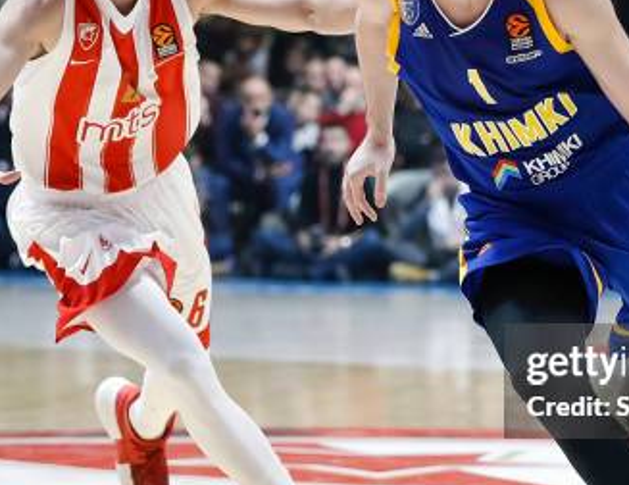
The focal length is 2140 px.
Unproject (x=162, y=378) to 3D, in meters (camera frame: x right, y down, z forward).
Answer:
(-0.36, 0.32, 5.08)

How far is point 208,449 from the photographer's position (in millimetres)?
5087

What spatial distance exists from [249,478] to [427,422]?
9.35ft

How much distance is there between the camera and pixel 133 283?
526 cm

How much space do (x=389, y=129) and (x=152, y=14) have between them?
0.72 metres

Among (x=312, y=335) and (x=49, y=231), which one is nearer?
(x=49, y=231)

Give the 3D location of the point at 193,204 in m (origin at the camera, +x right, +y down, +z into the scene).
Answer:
(-0.32, -0.10, 5.64)

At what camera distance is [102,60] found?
17.7ft

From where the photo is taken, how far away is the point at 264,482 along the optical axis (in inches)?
199

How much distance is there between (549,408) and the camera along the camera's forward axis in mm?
4510

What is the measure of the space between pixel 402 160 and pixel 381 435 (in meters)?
6.65

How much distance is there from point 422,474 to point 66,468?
3.75ft

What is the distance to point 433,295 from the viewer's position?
13.2m

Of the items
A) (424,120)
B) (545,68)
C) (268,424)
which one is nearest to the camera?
(545,68)

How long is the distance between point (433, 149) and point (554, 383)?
30.8 feet

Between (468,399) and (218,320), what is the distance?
3.36 meters

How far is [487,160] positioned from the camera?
15.9 feet

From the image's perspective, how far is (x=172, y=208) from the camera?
5.57 metres

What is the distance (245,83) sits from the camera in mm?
14367

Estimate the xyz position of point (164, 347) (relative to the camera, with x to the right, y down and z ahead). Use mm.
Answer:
(-355, 248, 5086)

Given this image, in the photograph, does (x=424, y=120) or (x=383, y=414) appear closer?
(x=383, y=414)

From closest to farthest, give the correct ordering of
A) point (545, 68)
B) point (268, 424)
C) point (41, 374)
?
point (545, 68), point (268, 424), point (41, 374)

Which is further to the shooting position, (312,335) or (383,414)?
(312,335)
